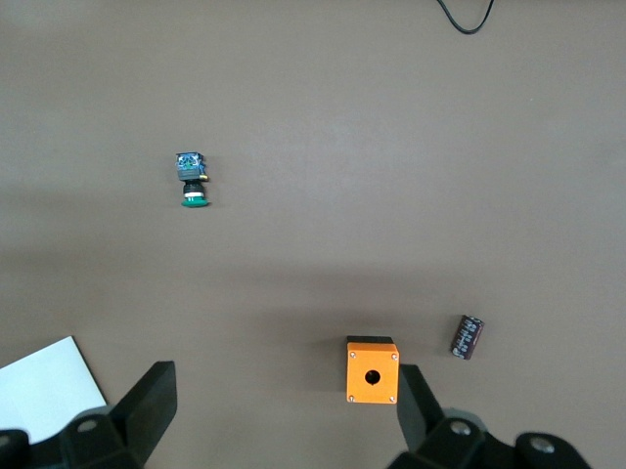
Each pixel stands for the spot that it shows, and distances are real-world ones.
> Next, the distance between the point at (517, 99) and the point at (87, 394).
80.6 cm
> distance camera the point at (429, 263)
58.5 cm
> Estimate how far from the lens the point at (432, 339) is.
59.6 cm
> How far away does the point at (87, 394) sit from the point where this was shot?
59.6 cm
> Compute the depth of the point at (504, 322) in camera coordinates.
58.9 cm
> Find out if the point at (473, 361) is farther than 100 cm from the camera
no
